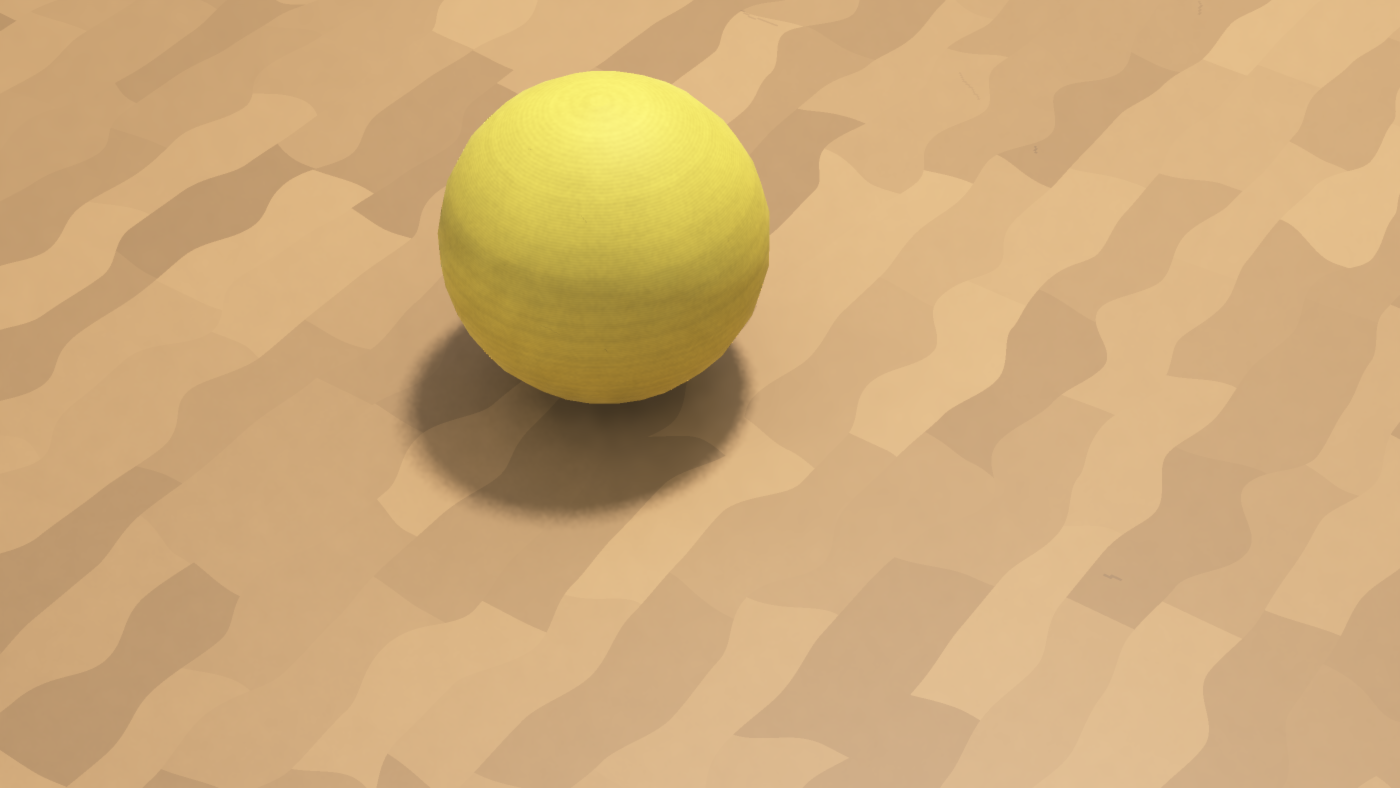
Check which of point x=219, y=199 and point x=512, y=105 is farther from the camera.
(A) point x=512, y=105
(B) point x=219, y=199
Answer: B
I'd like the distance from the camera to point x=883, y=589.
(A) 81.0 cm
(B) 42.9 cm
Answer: B
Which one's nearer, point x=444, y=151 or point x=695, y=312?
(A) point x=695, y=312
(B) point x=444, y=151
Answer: A
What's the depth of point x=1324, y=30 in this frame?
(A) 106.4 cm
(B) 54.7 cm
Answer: B
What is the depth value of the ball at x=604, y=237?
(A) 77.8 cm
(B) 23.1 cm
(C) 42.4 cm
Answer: C
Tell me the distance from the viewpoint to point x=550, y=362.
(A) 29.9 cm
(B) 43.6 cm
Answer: B
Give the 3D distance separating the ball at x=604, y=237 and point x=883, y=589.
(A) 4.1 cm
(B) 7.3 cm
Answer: B
